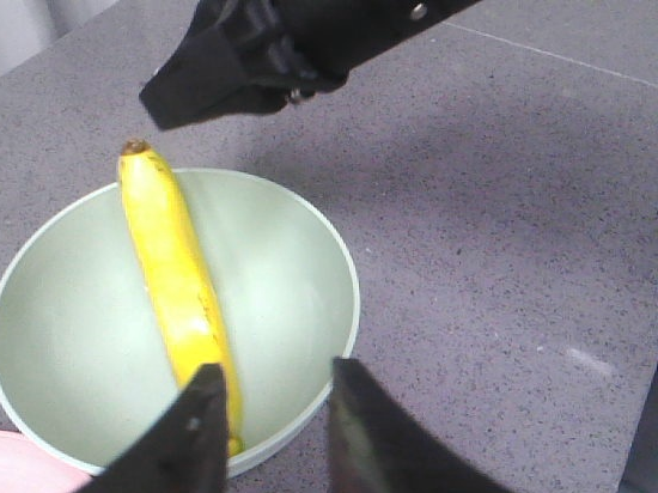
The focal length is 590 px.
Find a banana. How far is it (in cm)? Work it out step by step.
Position in the image: (174, 281)
Endpoints: (152, 307), (213, 288)
Size in pixels = √((213 - 152)² + (307 - 288)²) = 64 px
Real size ≈ 3.7 cm
Distance = focal length · real size / size in pixels = 590 · 3.7 / 64 = 34.1 cm
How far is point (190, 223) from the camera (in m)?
0.362
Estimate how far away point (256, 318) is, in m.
0.388
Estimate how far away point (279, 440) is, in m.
0.275
